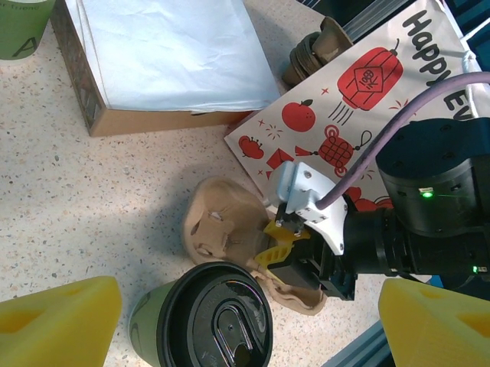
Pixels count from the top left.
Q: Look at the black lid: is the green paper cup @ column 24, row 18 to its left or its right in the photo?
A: left
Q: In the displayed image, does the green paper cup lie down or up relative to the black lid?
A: up
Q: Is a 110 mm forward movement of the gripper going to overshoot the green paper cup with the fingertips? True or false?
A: false
